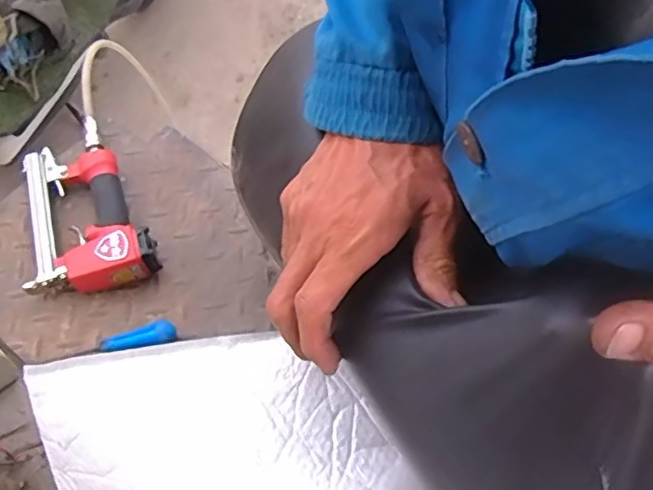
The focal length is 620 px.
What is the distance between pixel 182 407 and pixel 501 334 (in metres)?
0.404

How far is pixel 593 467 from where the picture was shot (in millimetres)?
275

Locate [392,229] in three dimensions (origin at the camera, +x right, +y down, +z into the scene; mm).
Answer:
(34, -8, 328)

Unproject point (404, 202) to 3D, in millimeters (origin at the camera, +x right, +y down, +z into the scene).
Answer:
(41, -22, 327)

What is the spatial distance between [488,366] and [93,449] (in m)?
0.456

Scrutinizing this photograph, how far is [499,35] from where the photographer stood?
214 millimetres

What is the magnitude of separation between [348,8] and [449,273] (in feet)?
0.515

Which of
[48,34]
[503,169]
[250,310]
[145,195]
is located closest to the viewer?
[503,169]

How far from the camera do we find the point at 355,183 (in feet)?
1.117

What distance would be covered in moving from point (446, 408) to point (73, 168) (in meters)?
0.576

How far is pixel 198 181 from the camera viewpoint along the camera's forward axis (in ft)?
2.503

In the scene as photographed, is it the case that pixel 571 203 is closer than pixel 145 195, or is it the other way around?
pixel 571 203

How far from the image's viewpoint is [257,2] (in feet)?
7.354

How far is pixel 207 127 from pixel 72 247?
126.7 cm

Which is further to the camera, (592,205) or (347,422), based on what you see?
(347,422)

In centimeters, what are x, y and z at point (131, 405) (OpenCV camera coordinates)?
(-19.4, 16.0, 61.0)

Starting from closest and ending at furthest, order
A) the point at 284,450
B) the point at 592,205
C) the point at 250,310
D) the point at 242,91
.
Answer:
the point at 592,205, the point at 284,450, the point at 250,310, the point at 242,91

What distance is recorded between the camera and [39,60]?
1.542 metres

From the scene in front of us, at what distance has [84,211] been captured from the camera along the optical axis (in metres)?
0.732

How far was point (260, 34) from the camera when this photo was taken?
7.085ft

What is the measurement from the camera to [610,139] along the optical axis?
0.199 metres

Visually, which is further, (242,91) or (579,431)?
(242,91)

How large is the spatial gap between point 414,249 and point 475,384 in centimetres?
7.7
